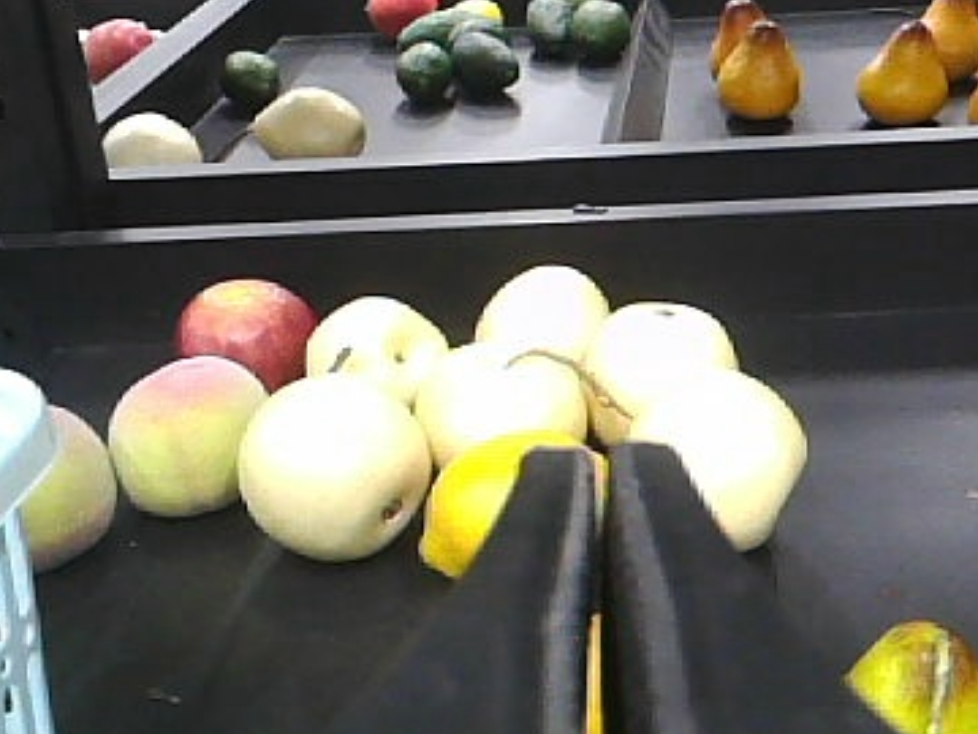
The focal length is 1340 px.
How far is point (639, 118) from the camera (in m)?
1.166
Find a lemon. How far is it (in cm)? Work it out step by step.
Position in the image: (471, 493)
Opposite edges: (421, 555), (538, 429)
Size in the image = √((538 - 421)² + (555 - 429)²) = 172 px
Physical size ≈ 7.3 cm
Distance from the camera = focal length × physical size / size in the image = 1340 × 7.3 / 172 = 56.9 cm
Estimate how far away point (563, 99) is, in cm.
130.7
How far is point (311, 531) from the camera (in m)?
0.590
